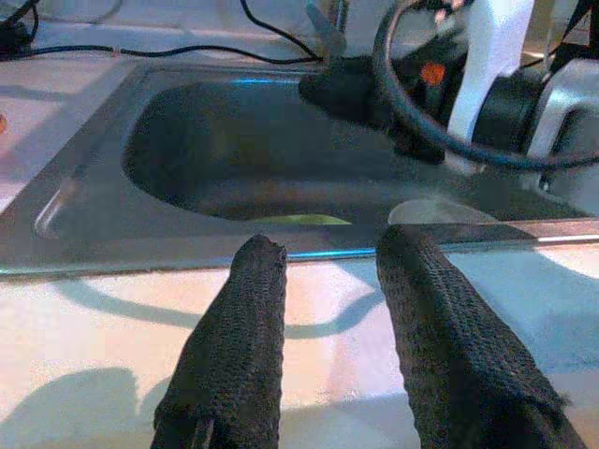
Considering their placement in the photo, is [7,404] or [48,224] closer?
[7,404]

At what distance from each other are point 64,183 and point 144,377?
13.7 cm

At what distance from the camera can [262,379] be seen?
2.45 inches

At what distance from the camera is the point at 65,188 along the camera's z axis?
0.200 metres

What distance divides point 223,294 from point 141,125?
0.944 feet

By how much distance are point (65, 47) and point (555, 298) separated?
54.7 cm

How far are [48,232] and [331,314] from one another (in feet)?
0.428

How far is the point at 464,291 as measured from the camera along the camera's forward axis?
0.071 metres

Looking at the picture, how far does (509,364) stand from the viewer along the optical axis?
5.8 centimetres

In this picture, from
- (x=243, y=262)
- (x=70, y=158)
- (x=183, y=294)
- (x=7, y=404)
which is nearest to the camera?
(x=243, y=262)

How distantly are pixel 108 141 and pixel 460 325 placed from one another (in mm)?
268

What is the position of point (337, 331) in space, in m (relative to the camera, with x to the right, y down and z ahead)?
(0.013, 0.040, 0.142)

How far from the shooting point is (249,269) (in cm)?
8.3

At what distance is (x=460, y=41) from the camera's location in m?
0.167

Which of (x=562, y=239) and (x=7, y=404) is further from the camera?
(x=562, y=239)

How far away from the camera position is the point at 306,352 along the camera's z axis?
0.133 meters

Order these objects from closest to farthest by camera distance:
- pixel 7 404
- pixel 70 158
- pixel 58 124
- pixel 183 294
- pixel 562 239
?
pixel 7 404
pixel 183 294
pixel 562 239
pixel 70 158
pixel 58 124

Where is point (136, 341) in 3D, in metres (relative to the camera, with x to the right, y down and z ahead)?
(-0.057, 0.040, 0.129)

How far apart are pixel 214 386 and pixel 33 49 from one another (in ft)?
1.827

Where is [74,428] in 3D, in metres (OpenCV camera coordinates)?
(-0.064, 0.057, 0.105)

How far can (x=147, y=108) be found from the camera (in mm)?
346

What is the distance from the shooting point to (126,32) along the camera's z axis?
0.480 meters

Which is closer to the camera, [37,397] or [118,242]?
[37,397]
